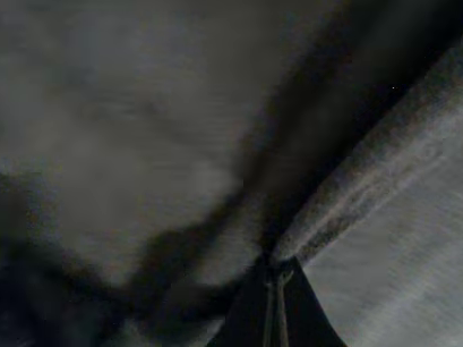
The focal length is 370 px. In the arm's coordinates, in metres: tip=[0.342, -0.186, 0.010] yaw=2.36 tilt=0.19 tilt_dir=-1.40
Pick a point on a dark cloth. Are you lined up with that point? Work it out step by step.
Dark cloth: at (393, 154)
Where the gripper would land: (284, 247)
Offset right in the picture ≈ 0.026 m
Offset up in the picture ≈ 0.033 m
Picture right, in the arm's axes = (cos(yaw), sin(yaw)) = (cos(2.36), sin(2.36)) = (-0.710, 0.704)
Picture up, in the arm's axes = (-sin(yaw), cos(yaw)) = (-0.704, -0.710)
Move = offset right × picture right + offset up × picture up = 0.026 × (-0.710, 0.704) + 0.033 × (-0.704, -0.710) = (-0.042, -0.005) m
Goal = tip + move = (0.342, -0.186) + (-0.042, -0.005) = (0.300, -0.191) m
Length of the move = √((-0.042)² + (-0.005)²) = 0.042 m
Lined up (within 0.02 m)? 0.042 ≥ 0.02, so no
